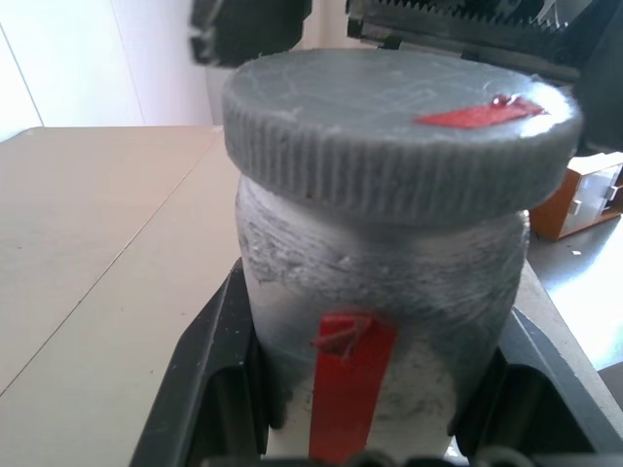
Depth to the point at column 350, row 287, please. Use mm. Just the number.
53
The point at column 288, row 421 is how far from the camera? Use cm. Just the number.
6.6
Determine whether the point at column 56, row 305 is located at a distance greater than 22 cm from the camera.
Yes
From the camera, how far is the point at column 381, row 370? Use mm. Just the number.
56
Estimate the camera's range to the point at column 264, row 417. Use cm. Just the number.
6.7
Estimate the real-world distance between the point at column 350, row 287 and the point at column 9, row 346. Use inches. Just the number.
12.8
